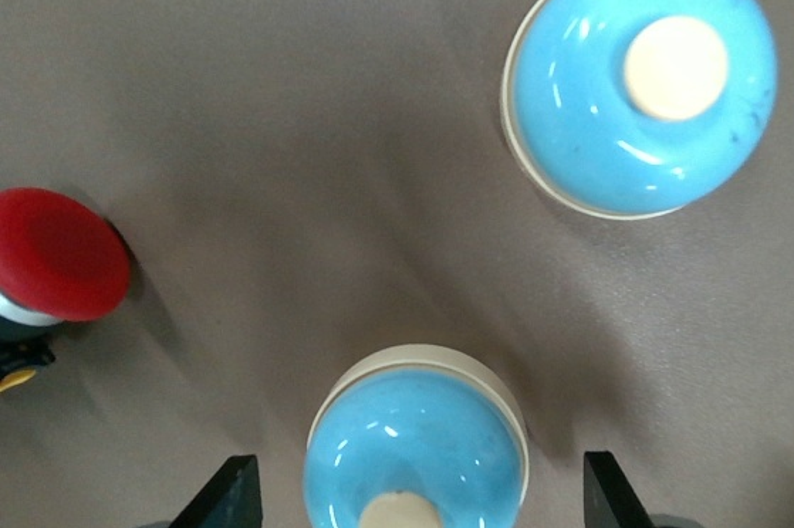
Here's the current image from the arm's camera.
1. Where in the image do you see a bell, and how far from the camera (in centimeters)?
(415, 466), 12.9cm
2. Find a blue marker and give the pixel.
No blue marker in view, so I can't say.
